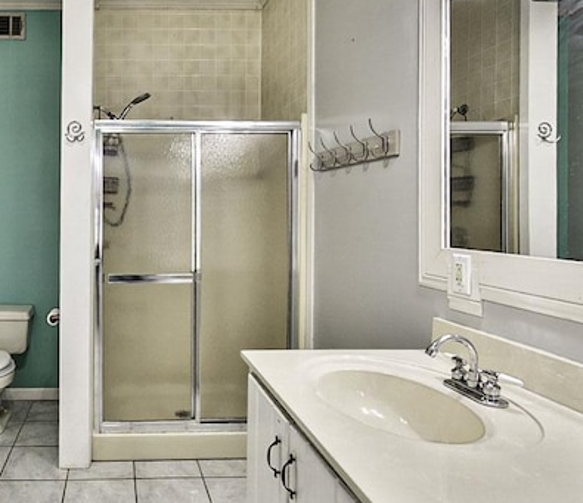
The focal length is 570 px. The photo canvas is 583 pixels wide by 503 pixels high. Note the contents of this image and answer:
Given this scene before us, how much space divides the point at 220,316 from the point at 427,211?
4.90 ft

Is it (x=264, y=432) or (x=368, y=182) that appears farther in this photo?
(x=368, y=182)

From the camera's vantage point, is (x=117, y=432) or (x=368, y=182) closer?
(x=368, y=182)

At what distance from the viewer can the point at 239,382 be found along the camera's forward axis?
3.03m

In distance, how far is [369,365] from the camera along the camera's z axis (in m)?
1.52

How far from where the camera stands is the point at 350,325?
7.99 feet

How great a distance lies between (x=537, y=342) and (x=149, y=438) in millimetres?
2144

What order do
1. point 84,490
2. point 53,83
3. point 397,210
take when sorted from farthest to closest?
point 53,83, point 84,490, point 397,210

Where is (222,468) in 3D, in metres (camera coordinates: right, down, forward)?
(-0.36, 1.11, 2.83)

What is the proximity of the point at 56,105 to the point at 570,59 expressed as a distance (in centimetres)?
334

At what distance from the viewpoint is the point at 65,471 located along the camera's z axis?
8.81 feet

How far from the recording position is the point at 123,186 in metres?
2.85

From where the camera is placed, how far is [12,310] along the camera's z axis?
3466 mm

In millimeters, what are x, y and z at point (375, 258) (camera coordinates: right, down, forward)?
(313, 31, 2208)

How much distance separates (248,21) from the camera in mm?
3882

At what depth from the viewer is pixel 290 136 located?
303cm

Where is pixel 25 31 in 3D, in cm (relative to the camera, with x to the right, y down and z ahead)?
(-178, -147, 370)

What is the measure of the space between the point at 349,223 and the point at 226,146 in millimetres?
890

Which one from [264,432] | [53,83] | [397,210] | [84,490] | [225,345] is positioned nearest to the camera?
[264,432]

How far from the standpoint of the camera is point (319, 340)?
284cm

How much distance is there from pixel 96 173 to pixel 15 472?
1.55 m

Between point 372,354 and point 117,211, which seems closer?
point 372,354

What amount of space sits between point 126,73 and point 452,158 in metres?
2.72
